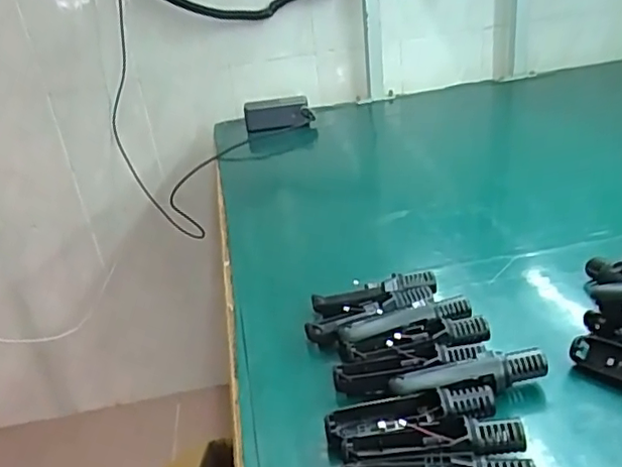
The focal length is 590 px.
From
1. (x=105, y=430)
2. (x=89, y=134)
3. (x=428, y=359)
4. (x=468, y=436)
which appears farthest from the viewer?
(x=105, y=430)

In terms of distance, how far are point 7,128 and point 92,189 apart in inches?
9.06

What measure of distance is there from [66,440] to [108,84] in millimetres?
1004

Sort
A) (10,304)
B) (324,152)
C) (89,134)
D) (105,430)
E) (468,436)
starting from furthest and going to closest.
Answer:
(105,430)
(10,304)
(89,134)
(324,152)
(468,436)

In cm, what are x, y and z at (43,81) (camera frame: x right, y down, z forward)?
(-59.5, -33.9, 132.8)

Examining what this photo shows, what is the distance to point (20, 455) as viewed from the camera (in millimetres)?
1627

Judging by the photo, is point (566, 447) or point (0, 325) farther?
point (0, 325)

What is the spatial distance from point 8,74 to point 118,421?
36.93 inches

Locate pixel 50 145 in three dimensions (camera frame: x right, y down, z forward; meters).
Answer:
(-0.613, -0.206, 1.400)

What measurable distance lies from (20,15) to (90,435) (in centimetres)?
109.7

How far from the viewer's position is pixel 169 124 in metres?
1.31

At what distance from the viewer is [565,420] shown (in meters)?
0.42

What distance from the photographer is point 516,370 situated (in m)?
0.46

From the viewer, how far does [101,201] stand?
1.46 m

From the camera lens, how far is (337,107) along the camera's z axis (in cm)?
126.0

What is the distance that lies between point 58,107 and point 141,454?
3.122ft

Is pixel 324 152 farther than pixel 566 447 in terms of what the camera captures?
Yes

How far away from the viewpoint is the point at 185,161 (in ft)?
4.23

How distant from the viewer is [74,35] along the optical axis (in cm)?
125.5

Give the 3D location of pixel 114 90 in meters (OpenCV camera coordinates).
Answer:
(-0.427, -0.311, 1.297)

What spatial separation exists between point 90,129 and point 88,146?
4.6 cm

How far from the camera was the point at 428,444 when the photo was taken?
0.39m
